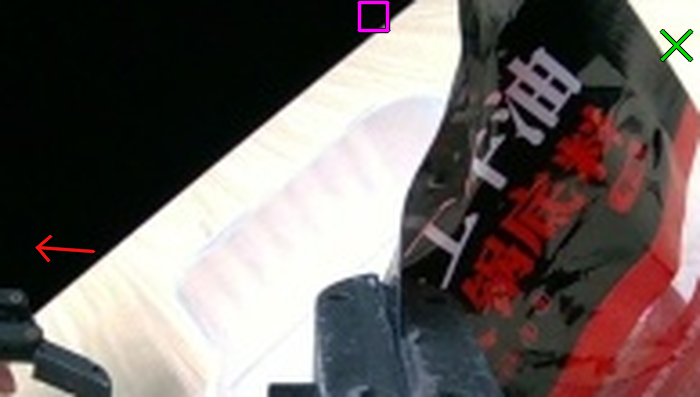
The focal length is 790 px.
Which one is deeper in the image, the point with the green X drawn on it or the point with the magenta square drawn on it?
Comparing the point with the green X drawn on it and the point with the magenta square drawn on it, the more distant object is the point with the magenta square drawn on it.
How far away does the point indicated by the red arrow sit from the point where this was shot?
In this image, the depth of the point indicated by the red arrow is roughly 113.0 centimeters.
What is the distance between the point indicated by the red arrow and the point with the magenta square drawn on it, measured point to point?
The estimated distance from the point with the magenta square drawn on it to the point indicated by the red arrow is 63.6 centimeters.
